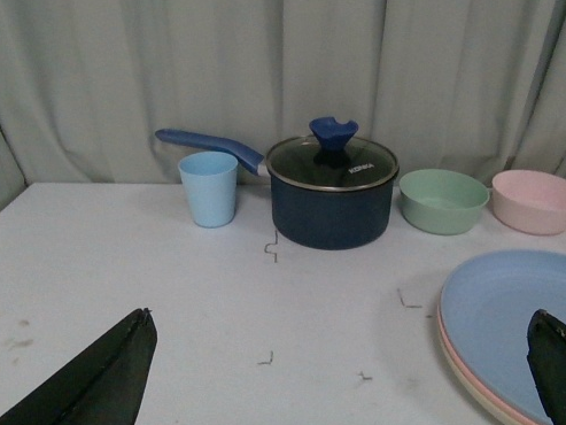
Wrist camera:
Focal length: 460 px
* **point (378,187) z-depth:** 0.534 m
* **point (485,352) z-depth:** 0.415 m
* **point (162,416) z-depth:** 0.372 m
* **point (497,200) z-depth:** 0.624 m
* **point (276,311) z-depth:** 0.478 m
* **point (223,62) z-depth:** 0.603 m
